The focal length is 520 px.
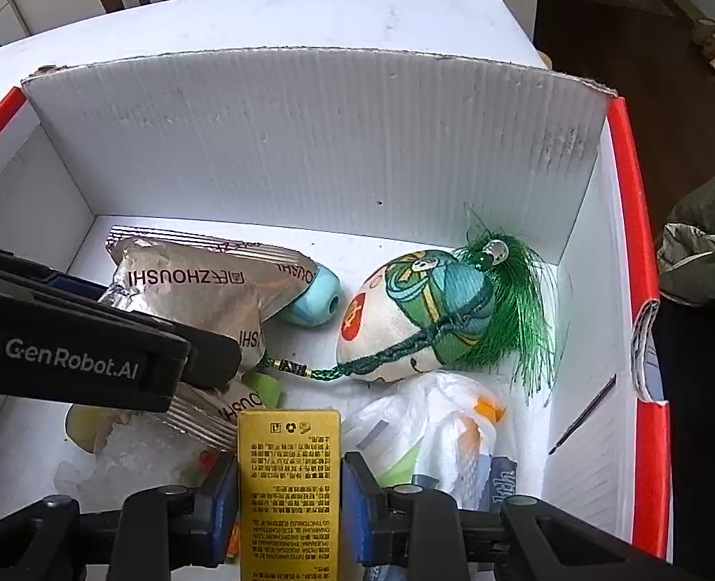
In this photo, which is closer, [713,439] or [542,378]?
[542,378]

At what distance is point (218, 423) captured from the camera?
18.6 centimetres

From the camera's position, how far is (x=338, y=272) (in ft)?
0.85

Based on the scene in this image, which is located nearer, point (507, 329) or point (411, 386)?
point (411, 386)

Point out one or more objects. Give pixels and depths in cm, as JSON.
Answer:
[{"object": "teal toy", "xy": [311, 296], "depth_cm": 23.1}, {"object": "white cardboard box", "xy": [314, 145], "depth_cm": 22.9}, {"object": "green tassel", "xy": [432, 314], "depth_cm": 17.7}, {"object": "white plastic bag", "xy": [432, 427], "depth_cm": 16.4}, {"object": "crinkled silver snack bag", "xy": [188, 294], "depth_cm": 18.9}, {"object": "flat yellow box", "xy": [289, 502], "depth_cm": 12.7}]

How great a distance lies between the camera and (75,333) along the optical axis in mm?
93

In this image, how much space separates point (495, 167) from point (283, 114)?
93 millimetres

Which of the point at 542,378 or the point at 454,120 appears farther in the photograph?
the point at 542,378

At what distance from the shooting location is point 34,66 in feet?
1.45

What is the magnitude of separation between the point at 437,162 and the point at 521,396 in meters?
0.11

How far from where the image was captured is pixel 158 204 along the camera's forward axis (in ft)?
0.92

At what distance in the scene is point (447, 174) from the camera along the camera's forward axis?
225 mm

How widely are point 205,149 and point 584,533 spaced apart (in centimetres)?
22.8

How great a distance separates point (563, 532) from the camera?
0.257 ft

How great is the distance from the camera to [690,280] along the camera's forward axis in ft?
1.81

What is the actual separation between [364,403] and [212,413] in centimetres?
6.2

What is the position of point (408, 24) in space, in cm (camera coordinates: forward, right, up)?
(40.1, 4.8, 22.4)

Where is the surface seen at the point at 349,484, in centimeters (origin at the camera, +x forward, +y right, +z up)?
(11.8, -0.1, -4.6)
